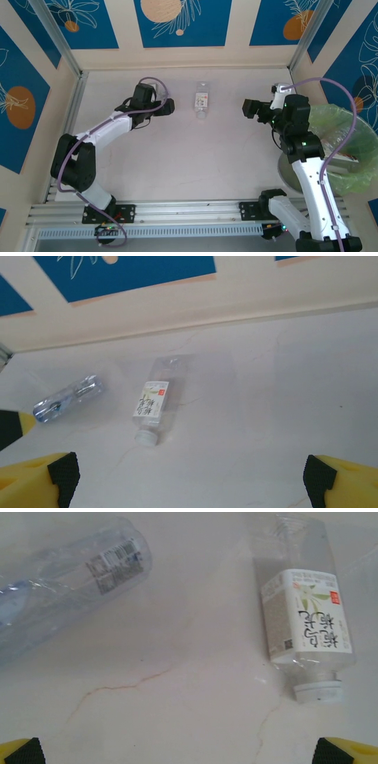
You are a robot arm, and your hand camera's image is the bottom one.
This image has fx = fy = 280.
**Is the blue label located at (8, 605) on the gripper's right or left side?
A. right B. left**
B

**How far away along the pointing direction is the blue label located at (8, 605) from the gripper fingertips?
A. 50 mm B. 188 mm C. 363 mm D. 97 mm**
D

